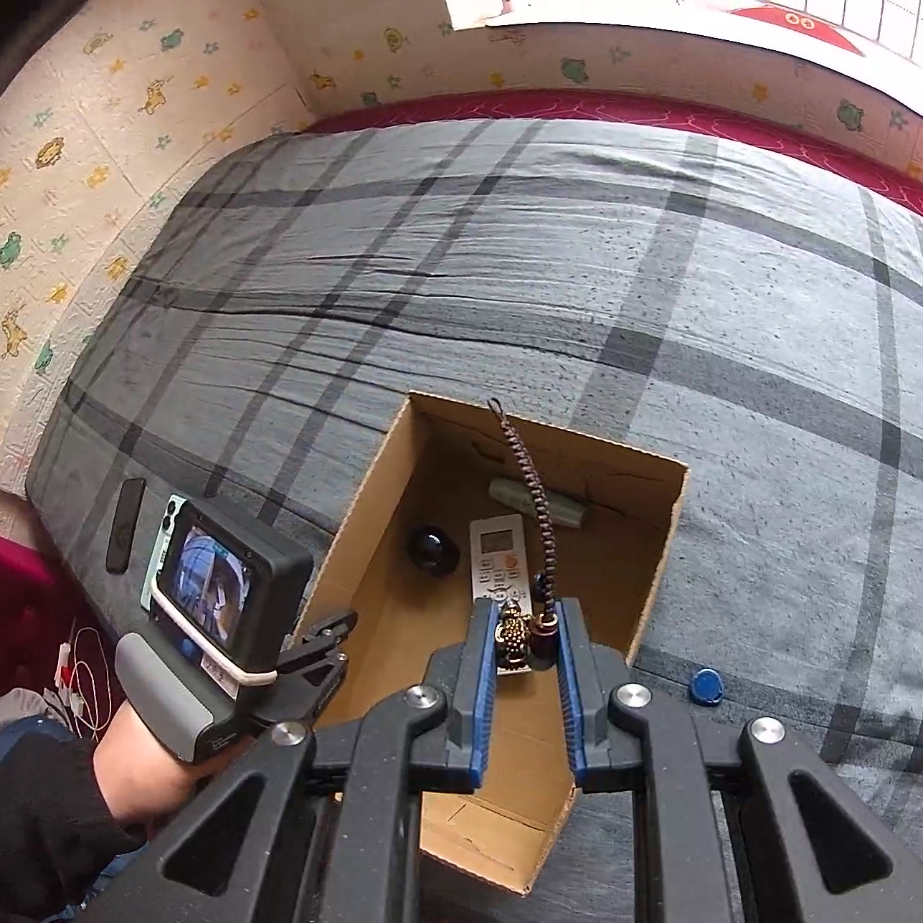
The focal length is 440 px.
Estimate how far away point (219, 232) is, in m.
0.699
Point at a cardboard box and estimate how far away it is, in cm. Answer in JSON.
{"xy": [436, 461], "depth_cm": 40.0}
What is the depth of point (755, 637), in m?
0.327
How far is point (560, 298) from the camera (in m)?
0.477
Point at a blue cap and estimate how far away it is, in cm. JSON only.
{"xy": [707, 690], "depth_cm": 31.4}
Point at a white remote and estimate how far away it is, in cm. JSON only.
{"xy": [500, 577], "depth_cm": 36.0}
